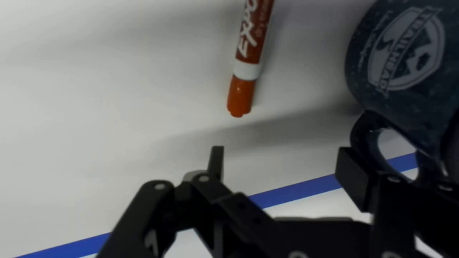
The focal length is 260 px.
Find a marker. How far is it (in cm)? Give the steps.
Position in the image: (247, 76)
Opposite edges: (236, 55), (260, 59)
Size in the image = sqrt((260 - 236)^2 + (59 - 55)^2) = 24 px
Real size ≈ 1.5 cm
Depth = focal length * real size / size in the image = 260 * 1.5 / 24 = 16.2 cm
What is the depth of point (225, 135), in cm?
20.2
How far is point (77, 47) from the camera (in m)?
0.147
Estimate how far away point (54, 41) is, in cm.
14.3
